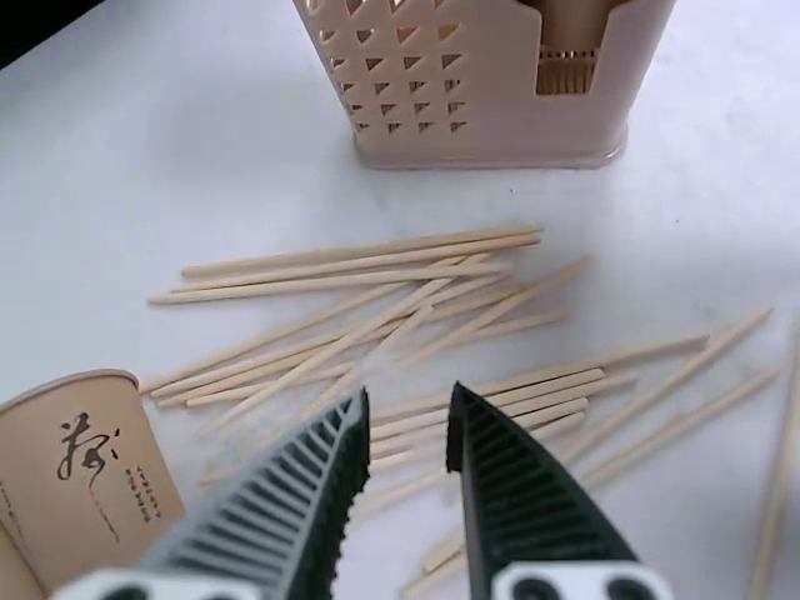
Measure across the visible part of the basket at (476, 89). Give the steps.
Actual span ≈ 13.2 cm
Opposite edges: (333, 85), (640, 85)
Span in pixels = 640 - 333 = 307 px
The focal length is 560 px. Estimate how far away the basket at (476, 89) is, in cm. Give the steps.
Distance = focal length × actual span / span in pixels = 560 × 13.2 / 307 = 24.1 cm
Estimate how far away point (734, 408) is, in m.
0.250
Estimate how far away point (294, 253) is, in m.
0.307
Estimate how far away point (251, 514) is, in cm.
9.1
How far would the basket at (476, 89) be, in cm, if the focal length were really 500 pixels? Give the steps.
Distance = focal length × actual span / span in pixels = 500 × 13.2 / 307 = 21.5 cm
